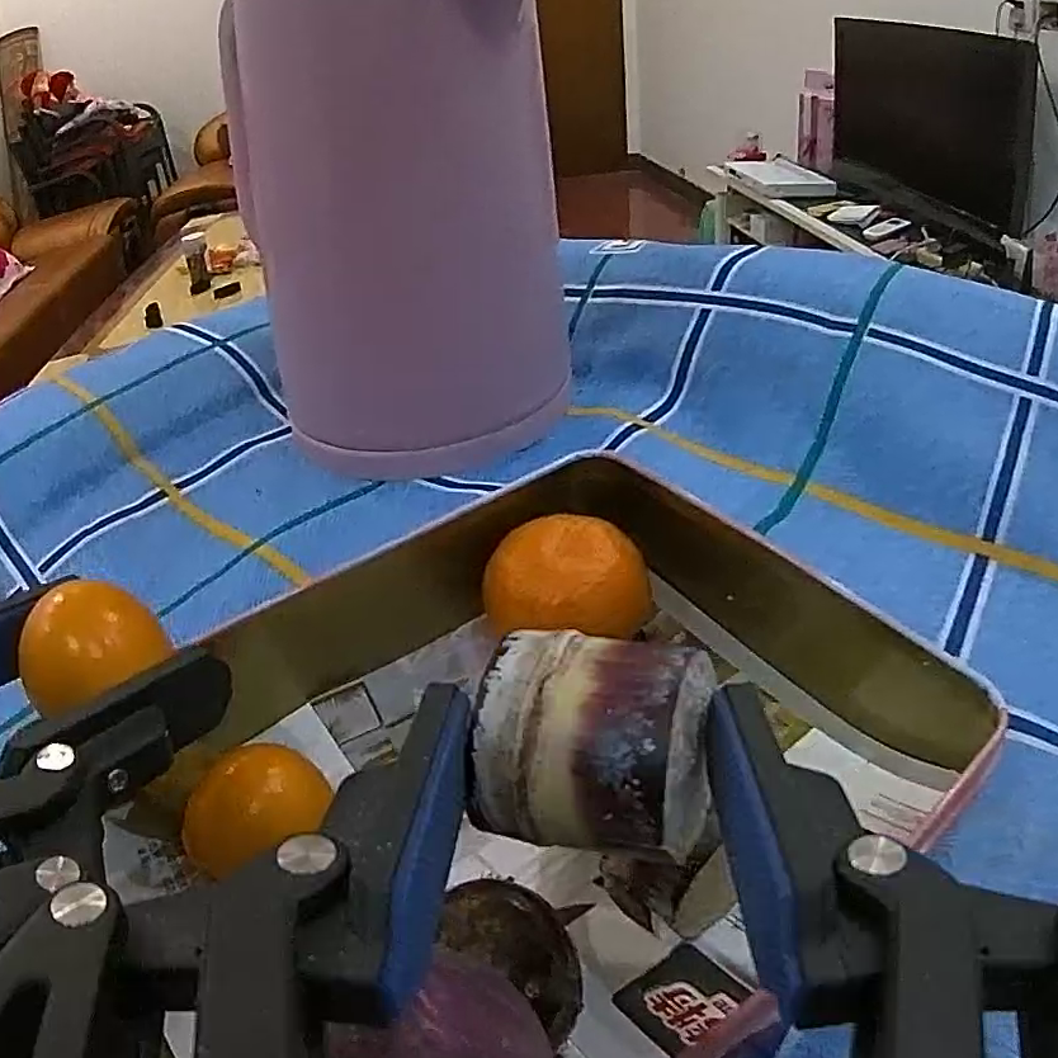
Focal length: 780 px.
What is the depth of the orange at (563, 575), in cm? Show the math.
Physical size ≈ 4.7 cm
Opposite edges: (484, 574), (650, 577)
Apparent size = √((650 − 484)² + (577 − 574)²) = 166 px
Depth = focal length × physical size ÷ apparent size = 780 × 4.7 ÷ 166 = 22.1 cm
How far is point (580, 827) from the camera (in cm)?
10.7
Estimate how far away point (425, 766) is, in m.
0.095
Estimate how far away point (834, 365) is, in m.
0.316
